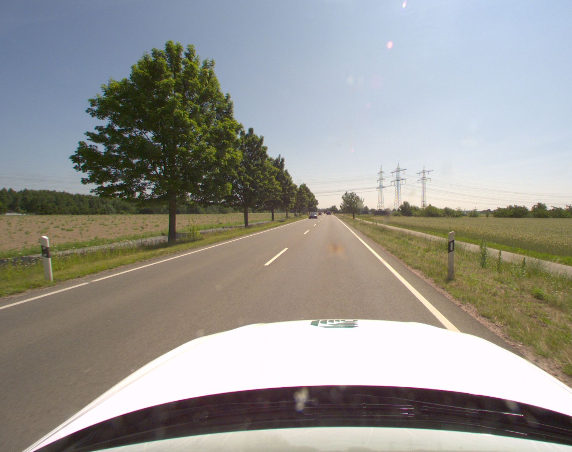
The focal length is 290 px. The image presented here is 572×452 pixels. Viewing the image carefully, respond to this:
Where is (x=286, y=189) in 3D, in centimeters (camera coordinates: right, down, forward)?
(41, -567, 4615)

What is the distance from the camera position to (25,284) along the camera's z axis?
286 inches

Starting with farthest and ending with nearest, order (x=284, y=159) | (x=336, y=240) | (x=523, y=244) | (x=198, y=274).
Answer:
(x=284, y=159), (x=523, y=244), (x=336, y=240), (x=198, y=274)

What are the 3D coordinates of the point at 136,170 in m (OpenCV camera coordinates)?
(-7.95, -3.04, 17.15)

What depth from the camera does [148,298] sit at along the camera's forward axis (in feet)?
19.2

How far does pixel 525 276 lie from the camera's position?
6.45 m

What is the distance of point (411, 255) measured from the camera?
919 cm

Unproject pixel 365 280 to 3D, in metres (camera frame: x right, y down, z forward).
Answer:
(1.80, 1.20, 6.28)

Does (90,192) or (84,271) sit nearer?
(84,271)

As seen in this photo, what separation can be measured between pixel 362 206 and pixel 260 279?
208 feet

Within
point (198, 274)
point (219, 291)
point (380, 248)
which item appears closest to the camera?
point (219, 291)

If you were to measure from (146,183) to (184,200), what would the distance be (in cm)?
224

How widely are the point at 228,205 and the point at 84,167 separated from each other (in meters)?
19.1

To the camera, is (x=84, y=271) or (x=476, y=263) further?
(x=84, y=271)

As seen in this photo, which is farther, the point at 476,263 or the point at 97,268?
the point at 97,268

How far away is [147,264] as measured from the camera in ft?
32.0

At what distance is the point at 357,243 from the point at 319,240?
2609 mm

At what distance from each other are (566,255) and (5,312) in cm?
2031

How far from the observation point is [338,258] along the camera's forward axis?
9.39 meters

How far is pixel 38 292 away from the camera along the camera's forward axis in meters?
6.66

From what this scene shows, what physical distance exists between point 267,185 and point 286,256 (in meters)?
26.2

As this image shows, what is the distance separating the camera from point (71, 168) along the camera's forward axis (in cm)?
1584

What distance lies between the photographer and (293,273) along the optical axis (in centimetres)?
727
